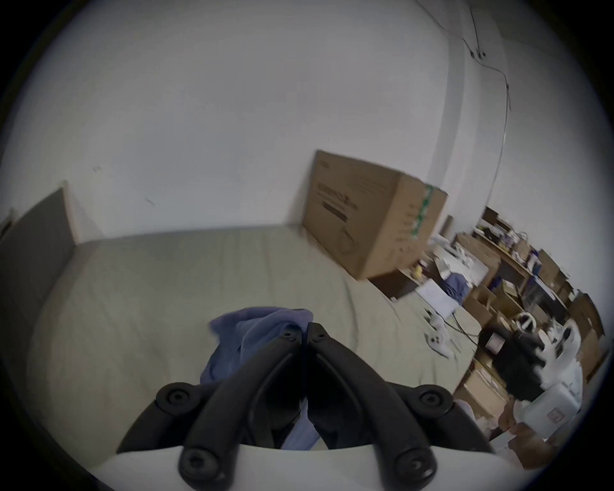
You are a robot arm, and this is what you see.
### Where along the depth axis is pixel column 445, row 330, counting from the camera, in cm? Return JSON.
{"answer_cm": 53.5}

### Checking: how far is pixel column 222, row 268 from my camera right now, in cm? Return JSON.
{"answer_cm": 65.8}

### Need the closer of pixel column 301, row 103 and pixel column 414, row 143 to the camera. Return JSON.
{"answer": "pixel column 301, row 103"}

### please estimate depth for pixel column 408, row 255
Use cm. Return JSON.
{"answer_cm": 90.3}

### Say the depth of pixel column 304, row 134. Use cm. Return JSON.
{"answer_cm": 91.1}

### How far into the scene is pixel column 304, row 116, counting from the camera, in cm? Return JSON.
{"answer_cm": 84.9}

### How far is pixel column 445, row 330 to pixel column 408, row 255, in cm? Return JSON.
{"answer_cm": 46.5}

